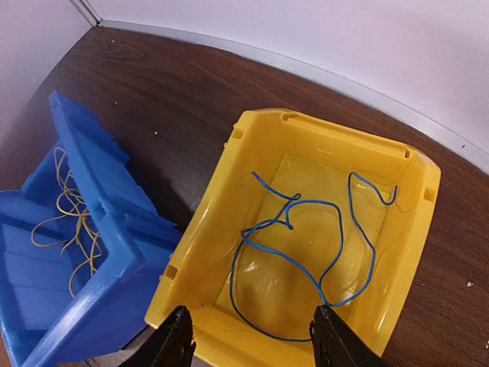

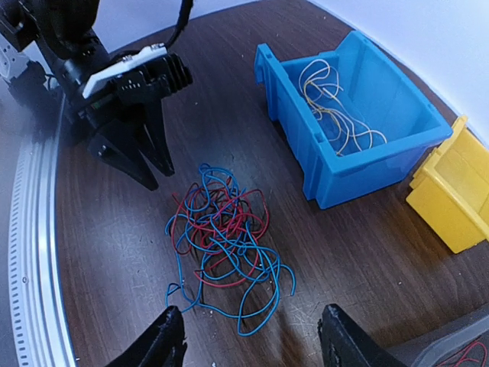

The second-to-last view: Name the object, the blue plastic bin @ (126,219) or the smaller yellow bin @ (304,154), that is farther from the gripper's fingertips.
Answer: the smaller yellow bin
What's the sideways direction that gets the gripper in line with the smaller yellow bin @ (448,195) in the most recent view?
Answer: right
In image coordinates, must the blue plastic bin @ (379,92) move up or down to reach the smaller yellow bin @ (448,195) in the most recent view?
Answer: down
